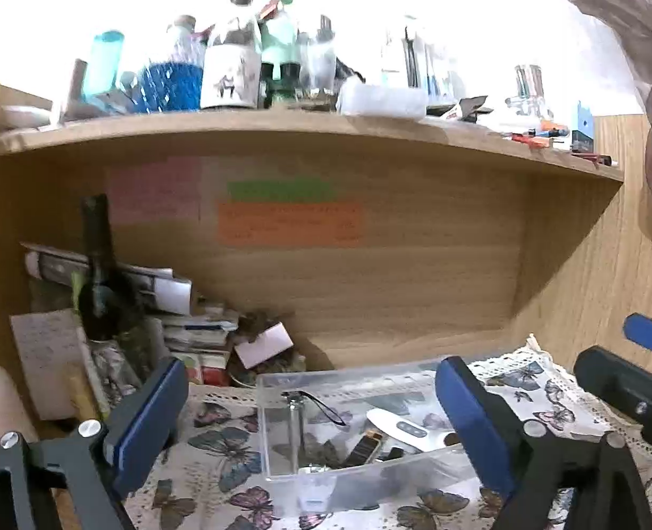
| distance from camera to point x=460, y=228 (centimetres) | 50.6 |
| point x=459, y=328 z-depth (centimetres) | 55.5 |
| foreground pick, point x=494, y=198 vs point x=47, y=273 | point x=47, y=273 |
